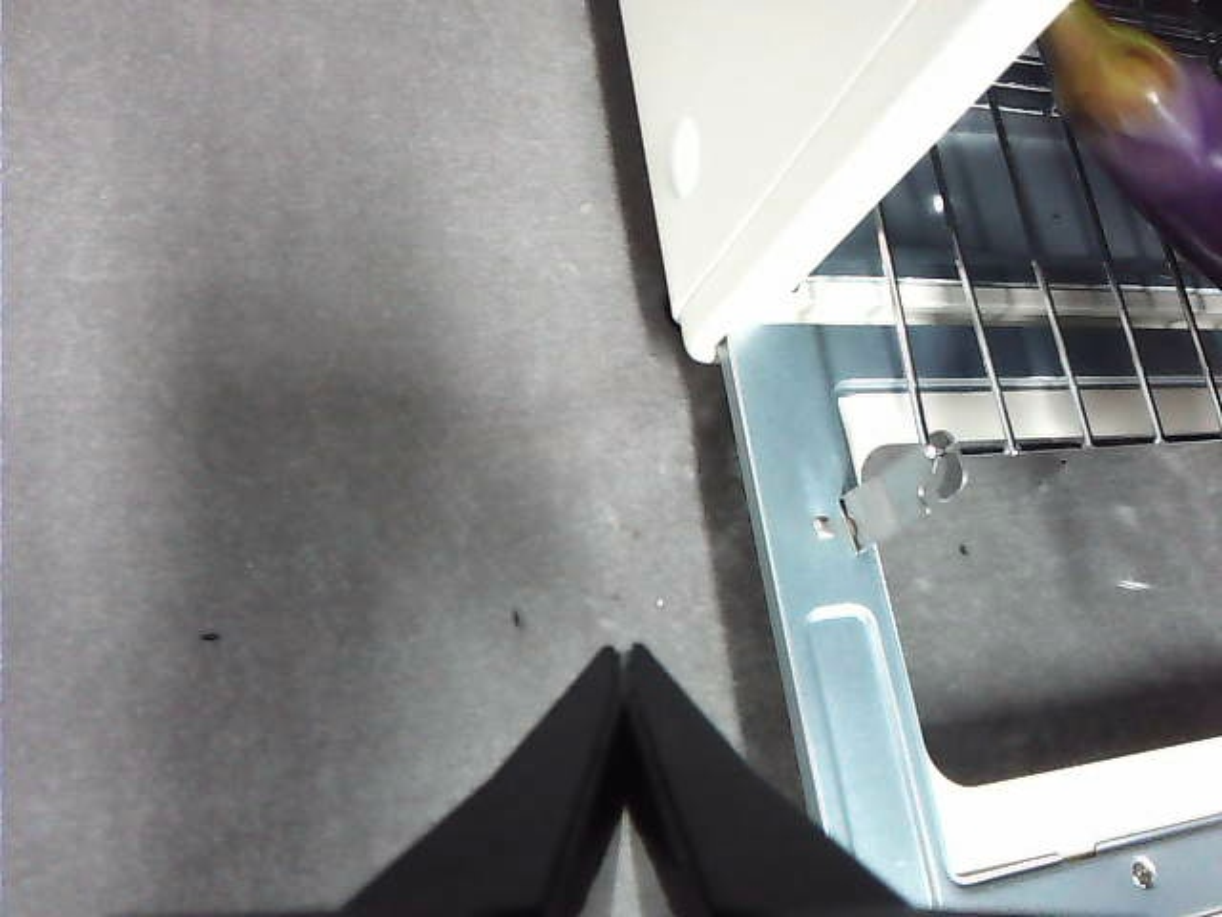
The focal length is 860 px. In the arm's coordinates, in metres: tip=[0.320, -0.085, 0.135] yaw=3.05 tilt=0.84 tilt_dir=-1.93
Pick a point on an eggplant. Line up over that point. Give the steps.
Eggplant: pixel (1138, 104)
Where the gripper would land: (509, 758)
Error right in the image ≈ 0.151 m
Error up in the image ≈ 0.167 m
Image right, in the arm's axes = (cos(yaw), sin(yaw)) = (cos(3.05), sin(3.05)) = (-0.996, 0.091)
Image up, in the arm's axes = (-sin(yaw), cos(yaw)) = (-0.091, -0.996)
Move = error right · image right + error up · image up = 0.151 · (-0.996, 0.091) + 0.167 · (-0.091, -0.996) = (-0.166, -0.153) m
New position = tip + move = (0.320, -0.085) + (-0.166, -0.153) = (0.154, -0.238) m
Length of the move = √((-0.166)² + (-0.153)²) = 0.226 m
Already lined up (within 0.02 m)? 0.226 ≥ 0.02, so no
